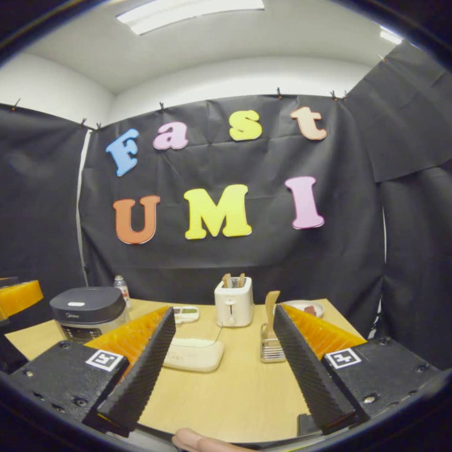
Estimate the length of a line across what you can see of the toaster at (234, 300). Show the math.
Physical size ≈ 13.8 cm
Edge pixels: (214, 302), (253, 299)
Size in the image = √((253 − 214)² + (302 − 299)²) = 39 px
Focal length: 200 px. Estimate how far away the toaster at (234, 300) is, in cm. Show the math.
Depth = focal length × physical size ÷ size in the image = 200 × 13.8 ÷ 39 = 70.8 cm
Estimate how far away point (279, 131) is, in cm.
106.4
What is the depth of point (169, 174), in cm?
111.9
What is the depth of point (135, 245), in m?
1.107
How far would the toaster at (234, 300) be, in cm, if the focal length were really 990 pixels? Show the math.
Depth = focal length × physical size ÷ size in the image = 990 × 13.8 ÷ 39 = 350.3 cm
